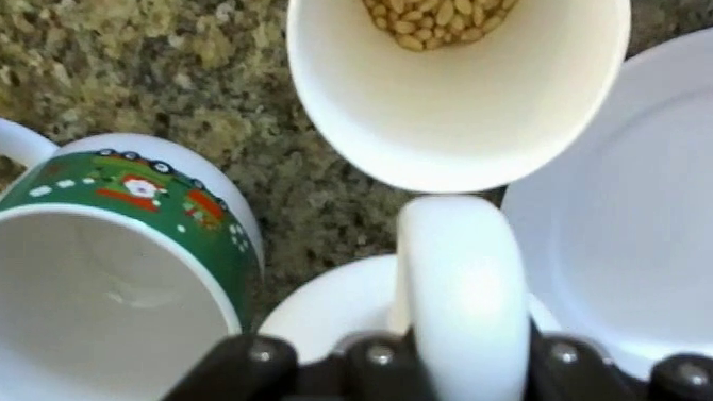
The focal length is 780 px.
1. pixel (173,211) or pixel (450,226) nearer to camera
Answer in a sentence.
Looking at pixel (173,211) and pixel (450,226), what sits nearer the lens is pixel (450,226).
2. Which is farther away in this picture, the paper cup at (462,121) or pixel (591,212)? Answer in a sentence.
For the paper cup at (462,121) versus pixel (591,212), the deeper object is pixel (591,212).
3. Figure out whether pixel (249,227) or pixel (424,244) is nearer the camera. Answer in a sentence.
Looking at pixel (424,244) and pixel (249,227), the camera sits closer to pixel (424,244).
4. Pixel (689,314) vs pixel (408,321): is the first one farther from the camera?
Yes
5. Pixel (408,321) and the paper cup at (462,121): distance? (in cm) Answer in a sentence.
As the crow flies, pixel (408,321) to the paper cup at (462,121) is 12.6cm.
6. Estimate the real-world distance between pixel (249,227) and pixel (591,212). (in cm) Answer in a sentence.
The 3D distance between pixel (249,227) and pixel (591,212) comes to 14.6cm.
